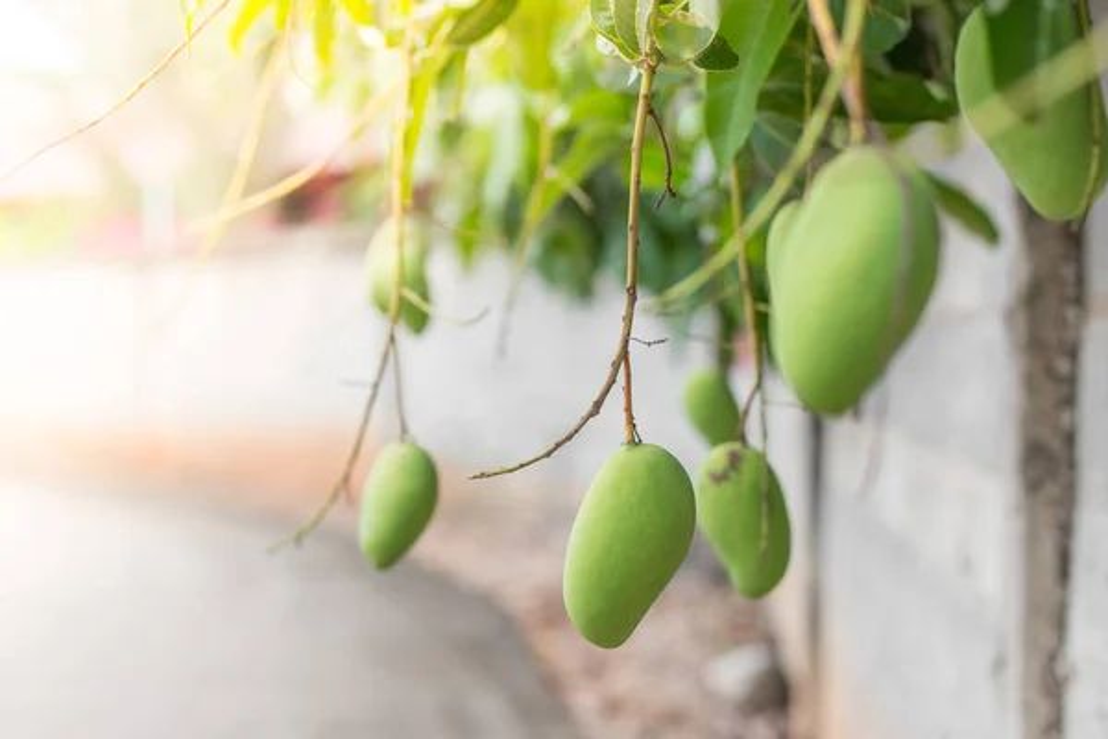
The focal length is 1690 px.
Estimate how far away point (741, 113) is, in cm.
94.2
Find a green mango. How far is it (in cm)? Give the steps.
Location: (854, 276)
Endpoints: (815, 411), (889, 152)
Size in pixels = √((889 − 815)² + (411 − 152)²) = 269 px
Physical size ≈ 10.6 cm
Depth = focal length × physical size ÷ size in pixels = 1690 × 10.6 ÷ 269 = 66.6 cm
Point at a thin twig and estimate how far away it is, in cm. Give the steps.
Location: (390, 309)
Endpoints: (301, 542), (409, 21)
Size in pixels = √((409 − 301)² + (542 − 21)²) = 532 px
Physical size ≈ 32.2 cm
Depth = focal length × physical size ÷ size in pixels = 1690 × 32.2 ÷ 532 = 102.3 cm
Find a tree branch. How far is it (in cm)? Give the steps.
Location: (626, 302)
Endpoints: (549, 457), (652, 61)
Size in pixels = √((652 − 549)² + (457 − 61)²) = 409 px
Physical size ≈ 20.0 cm
Depth = focal length × physical size ÷ size in pixels = 1690 × 20.0 ÷ 409 = 82.6 cm
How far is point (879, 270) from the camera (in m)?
0.663
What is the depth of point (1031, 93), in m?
0.767
